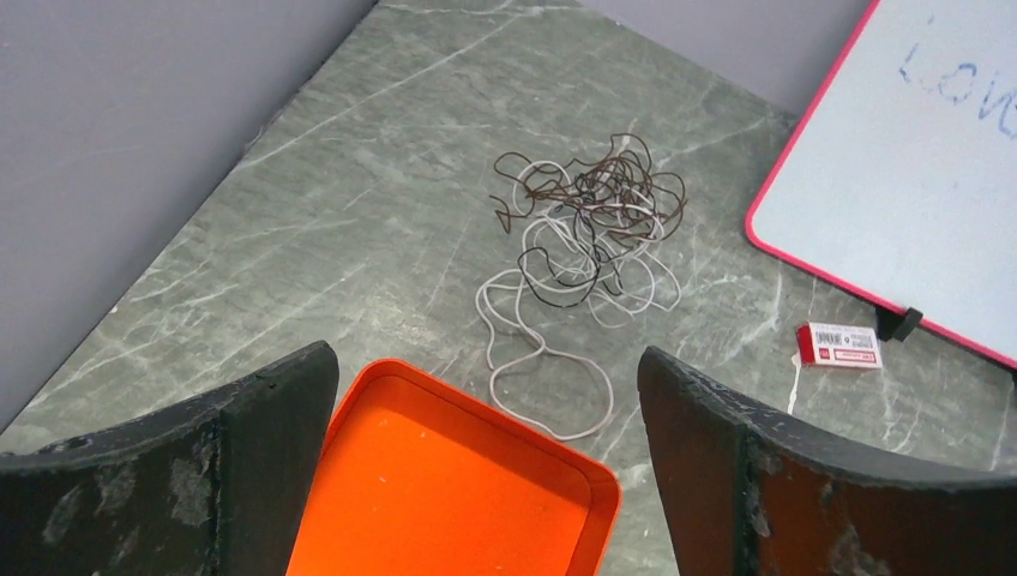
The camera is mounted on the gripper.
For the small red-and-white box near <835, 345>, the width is 37 millimeters.
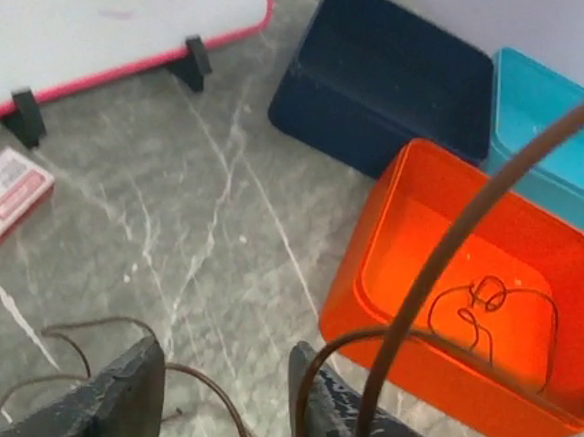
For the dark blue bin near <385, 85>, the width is 203 millimeters.
